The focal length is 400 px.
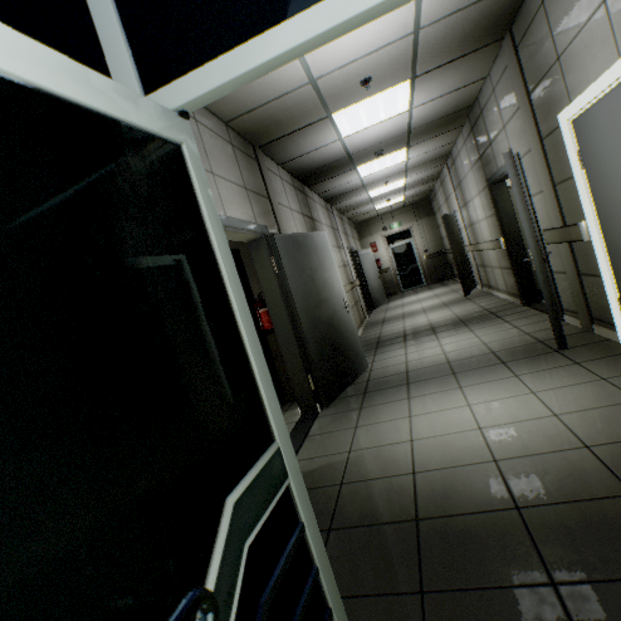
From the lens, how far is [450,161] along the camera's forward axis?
9642mm

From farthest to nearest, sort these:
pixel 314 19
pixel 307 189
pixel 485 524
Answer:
1. pixel 307 189
2. pixel 485 524
3. pixel 314 19

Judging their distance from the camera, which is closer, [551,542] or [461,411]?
[551,542]

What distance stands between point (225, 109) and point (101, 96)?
3439 mm

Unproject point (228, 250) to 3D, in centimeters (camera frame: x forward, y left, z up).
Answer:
(122, 26, 18)

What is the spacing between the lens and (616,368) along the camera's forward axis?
3.46m

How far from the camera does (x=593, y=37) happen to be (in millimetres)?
3050

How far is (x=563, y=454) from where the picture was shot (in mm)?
2466

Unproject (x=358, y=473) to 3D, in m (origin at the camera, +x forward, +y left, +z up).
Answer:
(2.91, -0.33, -1.17)

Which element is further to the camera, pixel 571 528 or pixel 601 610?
pixel 571 528

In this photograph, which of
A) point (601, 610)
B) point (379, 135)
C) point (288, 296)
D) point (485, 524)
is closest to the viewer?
point (601, 610)

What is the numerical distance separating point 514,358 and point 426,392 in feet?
3.50

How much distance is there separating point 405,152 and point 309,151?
9.03 feet

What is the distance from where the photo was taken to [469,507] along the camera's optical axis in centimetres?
221

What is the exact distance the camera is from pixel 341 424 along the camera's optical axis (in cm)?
398

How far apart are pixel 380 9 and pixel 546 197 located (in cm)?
441

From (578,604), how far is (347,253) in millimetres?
10383

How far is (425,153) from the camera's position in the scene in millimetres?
8602

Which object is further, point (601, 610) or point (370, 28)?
point (370, 28)

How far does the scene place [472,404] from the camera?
3.57 meters

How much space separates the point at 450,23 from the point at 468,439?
3652mm

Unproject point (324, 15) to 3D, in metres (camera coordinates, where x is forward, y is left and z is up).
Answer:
(1.03, -0.03, 0.74)

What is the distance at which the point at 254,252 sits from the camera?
443 centimetres
